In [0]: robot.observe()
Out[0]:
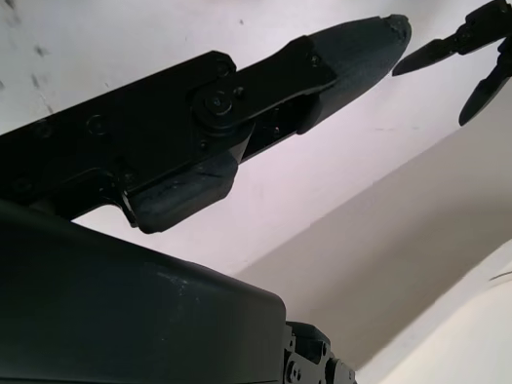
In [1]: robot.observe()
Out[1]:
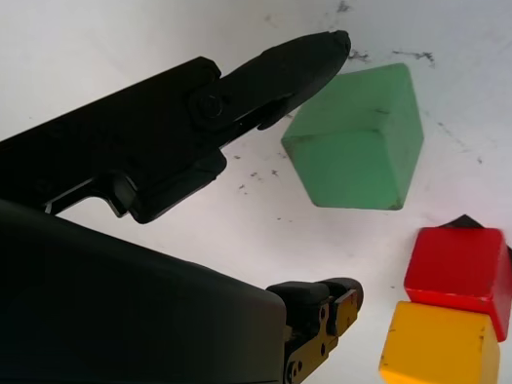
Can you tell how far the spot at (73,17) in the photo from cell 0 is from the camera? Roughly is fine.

It's about 22 centimeters away.

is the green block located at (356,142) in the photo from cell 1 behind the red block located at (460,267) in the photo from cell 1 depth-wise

No.

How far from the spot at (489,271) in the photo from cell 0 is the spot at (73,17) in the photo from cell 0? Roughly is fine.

Estimated: 91 centimeters.

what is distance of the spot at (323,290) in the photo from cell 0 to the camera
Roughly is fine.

Close to 94 centimeters.

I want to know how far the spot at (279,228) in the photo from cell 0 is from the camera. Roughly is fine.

69 centimeters, roughly.

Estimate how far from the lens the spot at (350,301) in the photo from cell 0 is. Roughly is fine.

The camera is 92 centimeters from the spot at (350,301) in the photo from cell 0.

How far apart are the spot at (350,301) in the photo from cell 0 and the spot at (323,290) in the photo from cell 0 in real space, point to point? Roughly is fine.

roughly 7 centimeters

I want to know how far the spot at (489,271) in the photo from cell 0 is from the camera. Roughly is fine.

Looks like 83 centimeters.

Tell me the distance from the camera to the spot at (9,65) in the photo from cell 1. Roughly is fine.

It's about 36 centimeters away.

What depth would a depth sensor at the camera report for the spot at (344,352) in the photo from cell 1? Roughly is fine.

Roughly 51 centimeters from the viewpoint.

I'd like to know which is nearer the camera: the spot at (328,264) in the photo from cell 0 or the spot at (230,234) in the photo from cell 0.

The spot at (230,234) in the photo from cell 0, by the look of it.

